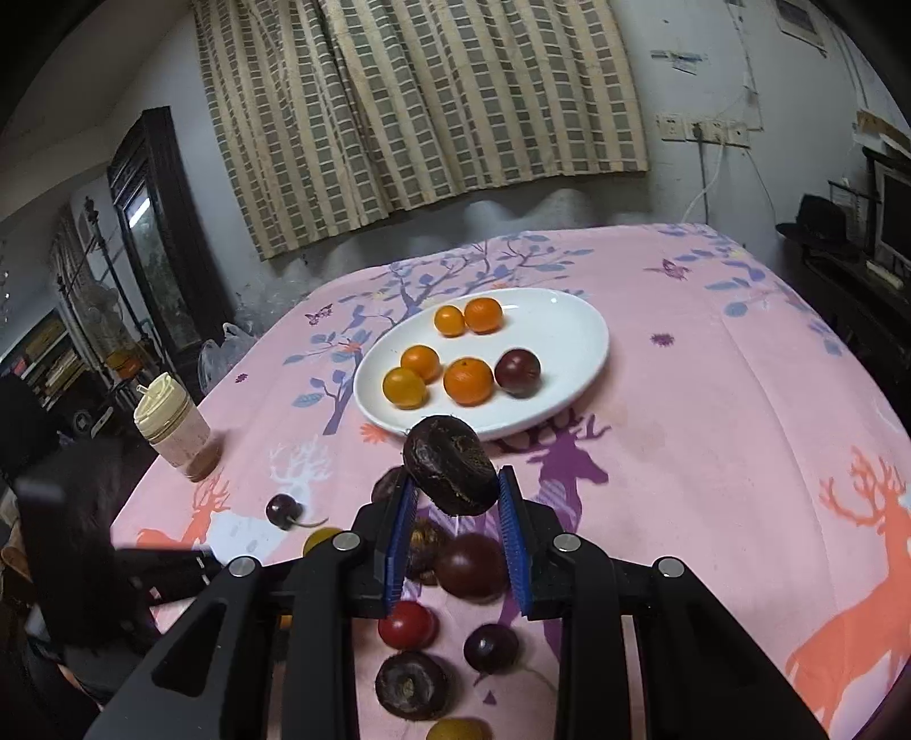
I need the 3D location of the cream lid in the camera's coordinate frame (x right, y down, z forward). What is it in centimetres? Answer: [-32.2, 4.5, 30.1]
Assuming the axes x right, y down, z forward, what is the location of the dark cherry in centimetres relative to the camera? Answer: [-14.4, 10.1, 25.1]
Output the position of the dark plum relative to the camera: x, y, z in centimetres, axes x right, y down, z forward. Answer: [4.9, -1.3, 28.4]
